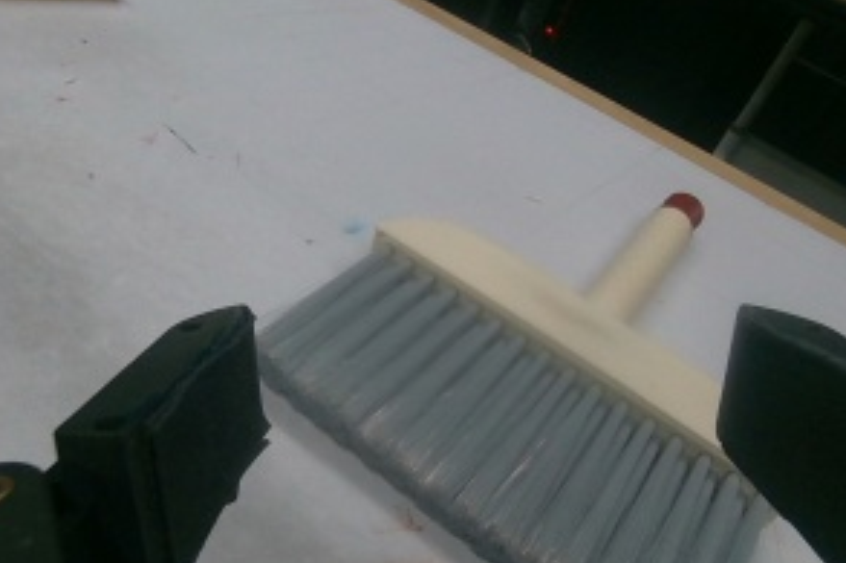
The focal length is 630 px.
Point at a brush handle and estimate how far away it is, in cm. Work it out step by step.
Position in the image: (630, 275)
Edge pixels: (629, 240), (669, 270)
Apparent size = sqrt((669 - 629)**2 + (270 - 240)**2) = 50 px
True size ~ 2.1 cm
Depth = focal length * true size / apparent size = 630 * 2.1 / 50 = 26.5 cm
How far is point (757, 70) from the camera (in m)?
1.450
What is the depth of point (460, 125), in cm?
36.3
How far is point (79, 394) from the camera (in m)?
0.167
